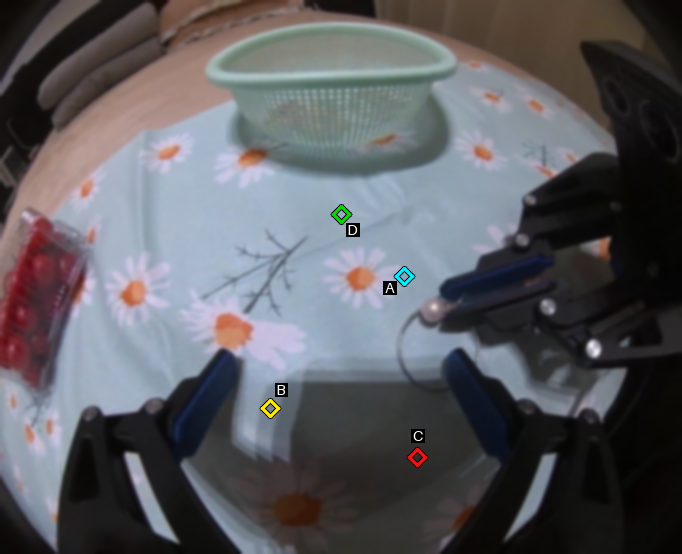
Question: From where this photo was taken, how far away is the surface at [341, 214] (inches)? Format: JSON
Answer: {"value_in": 6.3}

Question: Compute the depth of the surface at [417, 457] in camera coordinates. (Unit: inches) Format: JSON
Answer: {"value_in": 3.8}

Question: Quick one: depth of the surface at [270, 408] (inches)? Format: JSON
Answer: {"value_in": 4.2}

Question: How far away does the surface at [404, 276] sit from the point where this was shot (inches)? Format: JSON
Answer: {"value_in": 5.5}

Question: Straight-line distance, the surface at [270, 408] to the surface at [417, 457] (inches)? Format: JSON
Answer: {"value_in": 2.8}

